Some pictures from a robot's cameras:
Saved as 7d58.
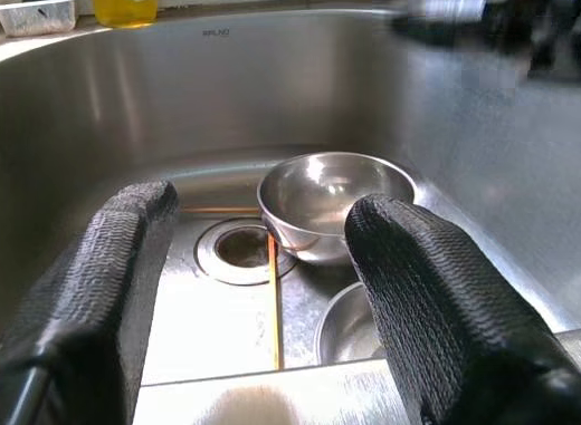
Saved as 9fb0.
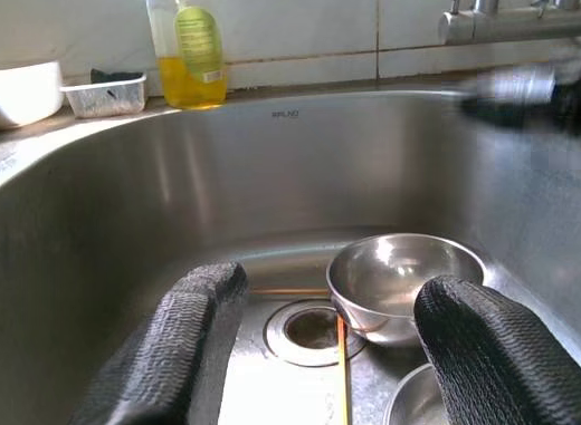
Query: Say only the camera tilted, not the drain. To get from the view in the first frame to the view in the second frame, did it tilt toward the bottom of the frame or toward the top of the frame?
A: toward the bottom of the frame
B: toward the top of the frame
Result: B
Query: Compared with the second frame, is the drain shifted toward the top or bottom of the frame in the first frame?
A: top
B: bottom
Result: A
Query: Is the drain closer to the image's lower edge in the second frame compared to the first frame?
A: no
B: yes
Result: B
